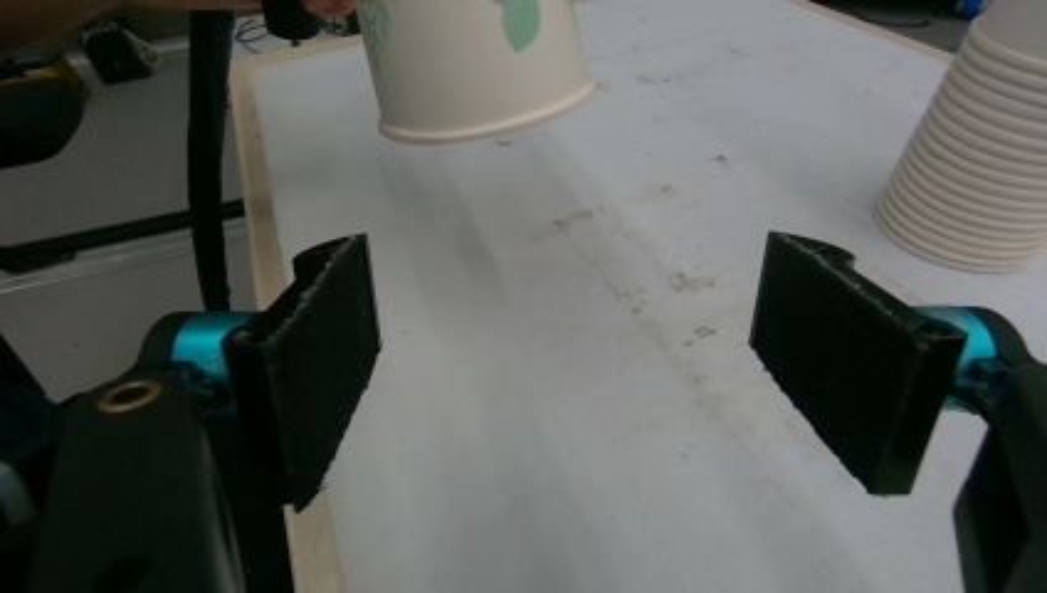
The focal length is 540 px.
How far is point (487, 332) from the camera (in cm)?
23.5
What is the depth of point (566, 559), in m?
0.167
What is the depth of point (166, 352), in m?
0.080
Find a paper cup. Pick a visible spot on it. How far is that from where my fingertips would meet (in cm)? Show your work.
Where the fingertips would meet: at (565, 327), depth ≈ 11.2 cm
Paper cup: at (477, 60), depth ≈ 14.0 cm
Ahead = object depth − fingertip depth = 14.0 − 11.2 = 2.8 cm
Right of the fingertips ≈ -2.1 cm
Down from the fingertips ≈ -6.8 cm
Total distance = √(ahead² + right² + down²) = √(2.8² + (-2.1)² + (-6.8)²) = 7.6 cm
